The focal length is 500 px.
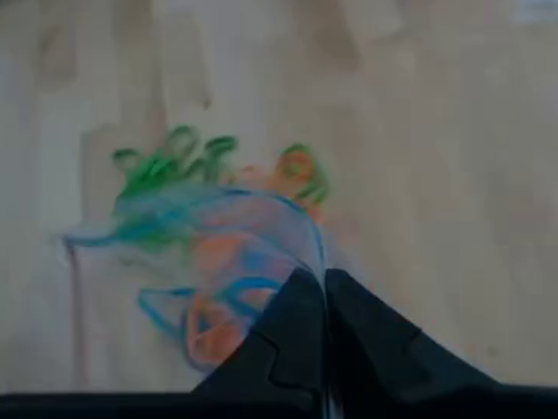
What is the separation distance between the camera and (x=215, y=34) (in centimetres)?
45.6

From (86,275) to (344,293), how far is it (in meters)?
0.345

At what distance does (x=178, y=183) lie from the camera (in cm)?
40.2

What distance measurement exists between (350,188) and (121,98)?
9.02 inches

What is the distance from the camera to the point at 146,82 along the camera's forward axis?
0.452 m

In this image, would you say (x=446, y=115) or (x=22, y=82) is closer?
(x=446, y=115)

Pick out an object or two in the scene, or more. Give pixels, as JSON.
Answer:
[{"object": "bag film", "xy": [232, 226]}]

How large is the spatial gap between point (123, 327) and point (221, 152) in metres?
0.155

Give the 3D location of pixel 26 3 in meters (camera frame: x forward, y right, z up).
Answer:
(0.531, -0.276, 0.225)

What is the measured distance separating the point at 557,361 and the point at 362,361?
0.931ft

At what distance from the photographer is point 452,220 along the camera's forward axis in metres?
0.343

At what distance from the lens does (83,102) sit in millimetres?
460

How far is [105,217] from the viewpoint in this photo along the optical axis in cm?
40.6

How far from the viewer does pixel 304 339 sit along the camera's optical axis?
7.1cm

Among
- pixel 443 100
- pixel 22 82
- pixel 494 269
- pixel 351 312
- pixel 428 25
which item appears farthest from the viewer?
pixel 22 82

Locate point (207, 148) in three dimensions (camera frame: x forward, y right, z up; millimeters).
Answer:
(409, -59, 51)

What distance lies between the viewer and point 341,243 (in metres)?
0.354

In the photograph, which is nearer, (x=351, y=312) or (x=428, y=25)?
(x=351, y=312)
